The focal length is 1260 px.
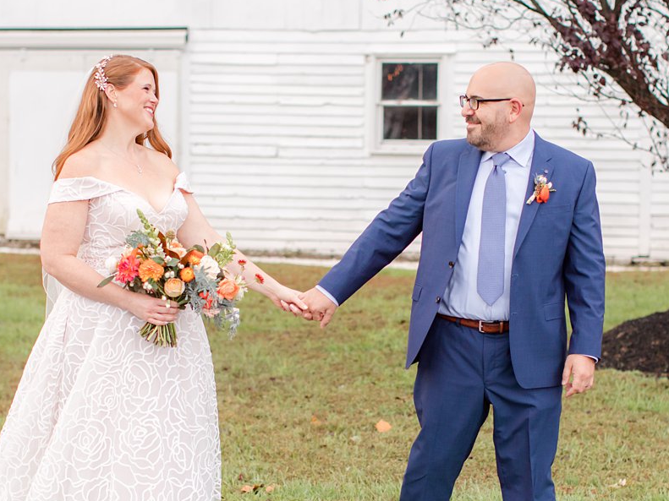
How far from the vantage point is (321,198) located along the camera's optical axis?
18.5 m

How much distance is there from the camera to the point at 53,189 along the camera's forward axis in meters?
4.87

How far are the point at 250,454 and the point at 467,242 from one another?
308 centimetres

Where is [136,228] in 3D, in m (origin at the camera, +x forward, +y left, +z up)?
(4.75, 0.75, 0.08)

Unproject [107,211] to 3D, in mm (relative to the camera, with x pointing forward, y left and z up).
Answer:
(4707, 849, 145)

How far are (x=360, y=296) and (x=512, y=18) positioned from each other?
5.76m

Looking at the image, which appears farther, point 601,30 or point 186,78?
point 186,78

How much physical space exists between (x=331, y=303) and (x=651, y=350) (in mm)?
5659

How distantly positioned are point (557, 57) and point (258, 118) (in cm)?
464

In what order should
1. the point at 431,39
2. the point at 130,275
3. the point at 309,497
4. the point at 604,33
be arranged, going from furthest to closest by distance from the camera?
the point at 431,39
the point at 604,33
the point at 309,497
the point at 130,275

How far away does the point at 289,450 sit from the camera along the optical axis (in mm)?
7460

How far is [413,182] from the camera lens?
197 inches

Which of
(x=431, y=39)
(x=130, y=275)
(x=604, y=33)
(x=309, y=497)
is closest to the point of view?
(x=130, y=275)

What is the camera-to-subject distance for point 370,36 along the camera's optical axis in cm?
1824

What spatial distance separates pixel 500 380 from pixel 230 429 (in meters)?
3.63

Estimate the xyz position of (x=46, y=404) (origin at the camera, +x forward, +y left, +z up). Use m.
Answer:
(4.86, 1.12, -0.60)

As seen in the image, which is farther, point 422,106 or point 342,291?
point 422,106

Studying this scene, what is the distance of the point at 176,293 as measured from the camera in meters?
4.47

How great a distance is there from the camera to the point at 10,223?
19.2 meters

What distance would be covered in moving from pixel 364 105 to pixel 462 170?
13.7 metres

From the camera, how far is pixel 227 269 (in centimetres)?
486

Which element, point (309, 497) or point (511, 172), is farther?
point (309, 497)

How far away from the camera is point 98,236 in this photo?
15.6 feet
